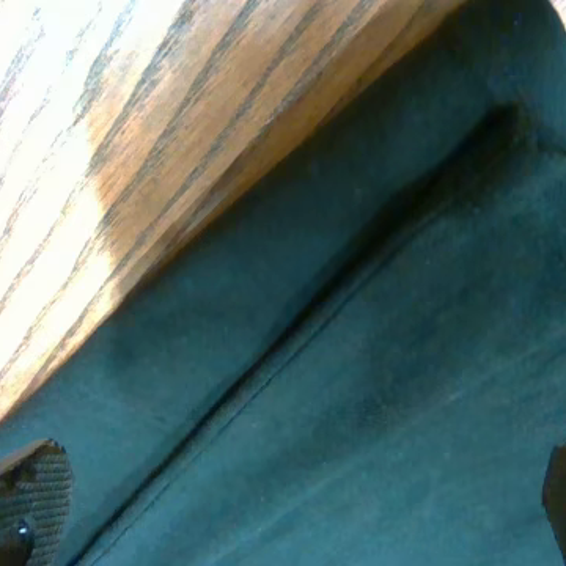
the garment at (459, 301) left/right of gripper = right
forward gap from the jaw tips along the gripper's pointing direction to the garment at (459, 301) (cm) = 6.8
